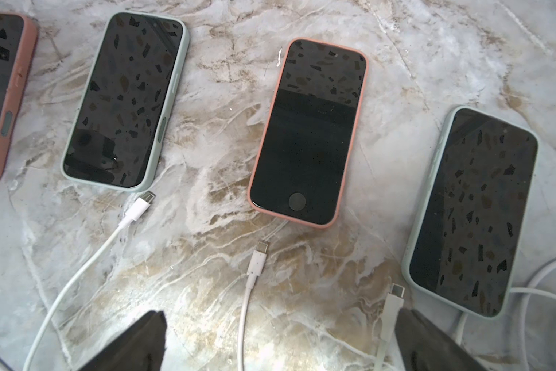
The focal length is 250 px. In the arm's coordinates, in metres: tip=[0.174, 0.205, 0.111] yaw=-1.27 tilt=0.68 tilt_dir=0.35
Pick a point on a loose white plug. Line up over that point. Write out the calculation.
Loose white plug: pixel (139, 203)
Spot straight below the gripper: (290, 281)
Gap right in the image ≈ -0.123 m
Gap up in the image ≈ 0.056 m
Image right, in the arm's axes = (cos(yaw), sin(yaw)) = (cos(-1.27), sin(-1.27)) = (0.296, -0.955)
Image up, in the arm's axes = (-sin(yaw), cos(yaw)) = (0.955, 0.296)
Move = gap right × image right + gap up × image up = -0.123 × (0.296, -0.955) + 0.056 × (0.955, 0.296) = (0.017, 0.134) m
Target = tip + move = (0.174, 0.205) + (0.017, 0.134) = (0.191, 0.339) m
Distance to move = √(0.017² + 0.134²) = 0.135 m
Lined up already (within 0.02 m)? 0.135 ≥ 0.02, so no
